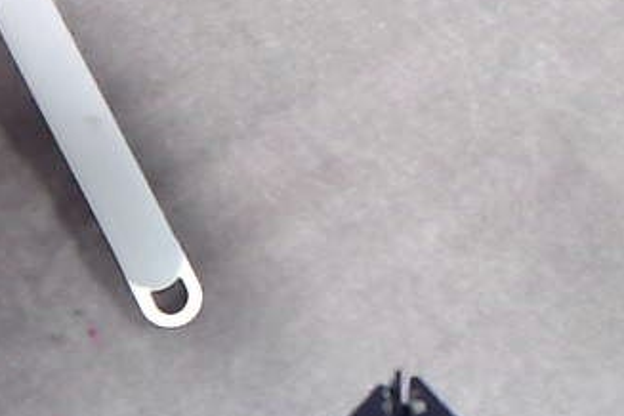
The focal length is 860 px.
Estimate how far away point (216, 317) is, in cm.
28.1
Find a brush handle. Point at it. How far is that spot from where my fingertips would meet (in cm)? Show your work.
Where the fingertips would meet: at (401, 407), depth ≈ 13.3 cm
Brush handle: at (41, 44), depth ≈ 27.0 cm
Ahead = object depth − fingertip depth = 27.0 − 13.3 = 13.7 cm
Right of the fingertips ≈ -11.2 cm
Down from the fingertips ≈ -8.5 cm
Straight-line distance = √(ahead² + right² + down²) = √(13.7² + (-11.2)² + (-8.5)²) = 19.6 cm
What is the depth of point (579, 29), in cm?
34.9
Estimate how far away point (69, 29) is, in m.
0.293
